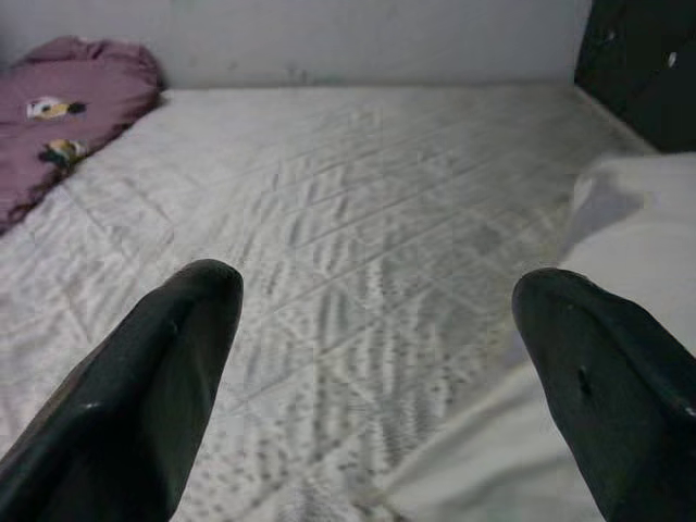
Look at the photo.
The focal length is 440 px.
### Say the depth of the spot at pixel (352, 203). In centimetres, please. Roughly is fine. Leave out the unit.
79

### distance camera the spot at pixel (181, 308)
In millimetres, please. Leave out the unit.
73

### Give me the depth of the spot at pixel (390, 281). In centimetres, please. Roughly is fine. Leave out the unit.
62

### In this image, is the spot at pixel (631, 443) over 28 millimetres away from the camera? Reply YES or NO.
YES

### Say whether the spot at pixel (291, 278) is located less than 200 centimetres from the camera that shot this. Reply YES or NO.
YES

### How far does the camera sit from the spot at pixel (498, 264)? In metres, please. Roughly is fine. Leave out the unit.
0.64

